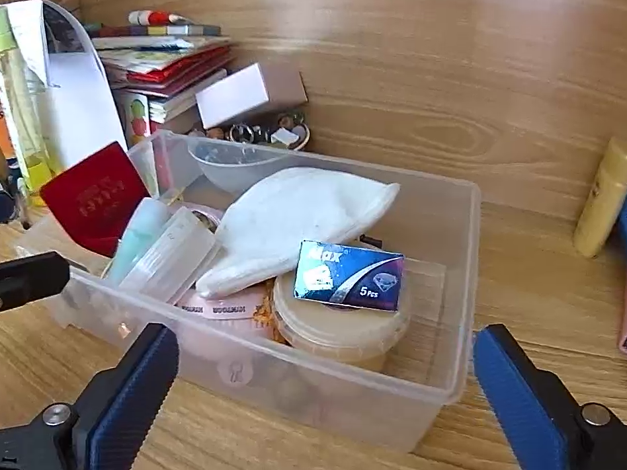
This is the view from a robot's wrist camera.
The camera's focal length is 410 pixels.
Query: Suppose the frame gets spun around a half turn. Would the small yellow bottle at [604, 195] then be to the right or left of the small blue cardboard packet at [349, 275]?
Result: Left.
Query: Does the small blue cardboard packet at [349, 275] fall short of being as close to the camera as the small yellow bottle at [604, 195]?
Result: No.
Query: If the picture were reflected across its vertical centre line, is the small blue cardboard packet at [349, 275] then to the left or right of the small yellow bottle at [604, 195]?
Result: Right.
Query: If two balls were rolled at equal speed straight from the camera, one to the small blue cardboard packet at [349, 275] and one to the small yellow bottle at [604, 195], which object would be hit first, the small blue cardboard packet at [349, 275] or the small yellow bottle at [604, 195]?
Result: The small blue cardboard packet.
